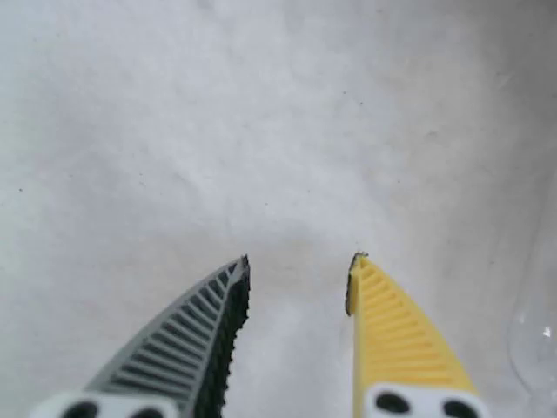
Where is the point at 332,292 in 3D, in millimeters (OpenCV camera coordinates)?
(20, 32, 151)

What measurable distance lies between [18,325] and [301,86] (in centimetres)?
16.5

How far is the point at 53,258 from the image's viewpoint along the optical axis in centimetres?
17.4

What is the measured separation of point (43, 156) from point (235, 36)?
0.322 feet

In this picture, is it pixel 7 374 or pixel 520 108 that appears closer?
pixel 520 108

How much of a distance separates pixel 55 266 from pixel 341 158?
0.435ft

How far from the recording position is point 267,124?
15.2cm

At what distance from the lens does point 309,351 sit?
154 mm

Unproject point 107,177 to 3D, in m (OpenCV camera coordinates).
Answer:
(-0.073, -0.014, 0.166)

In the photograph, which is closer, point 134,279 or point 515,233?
point 515,233

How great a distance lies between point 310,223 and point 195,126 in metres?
0.060

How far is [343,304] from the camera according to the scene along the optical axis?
15.0 centimetres

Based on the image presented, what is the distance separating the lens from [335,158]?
5.81 inches

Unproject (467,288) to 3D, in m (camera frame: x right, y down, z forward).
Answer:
(0.067, 0.028, 0.141)

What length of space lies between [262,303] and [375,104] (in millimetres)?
88

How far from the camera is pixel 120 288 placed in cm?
16.8

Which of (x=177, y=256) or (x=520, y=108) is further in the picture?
(x=177, y=256)

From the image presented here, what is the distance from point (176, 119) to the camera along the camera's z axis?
6.27 inches

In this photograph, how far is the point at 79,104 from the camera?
0.549ft

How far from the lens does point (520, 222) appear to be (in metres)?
0.137

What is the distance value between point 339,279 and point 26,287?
140mm
